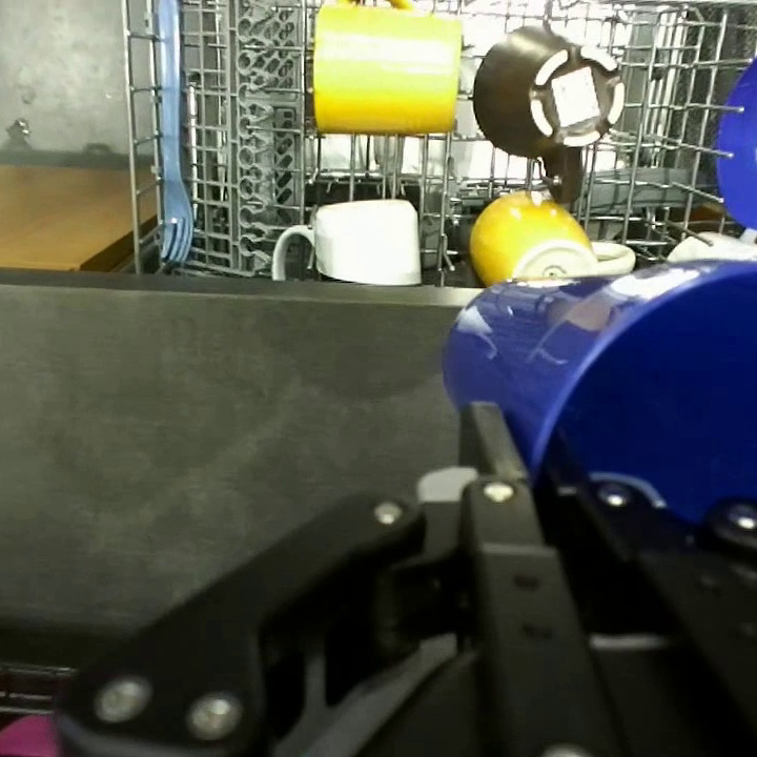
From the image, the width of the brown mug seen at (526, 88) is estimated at 81 millimetres.
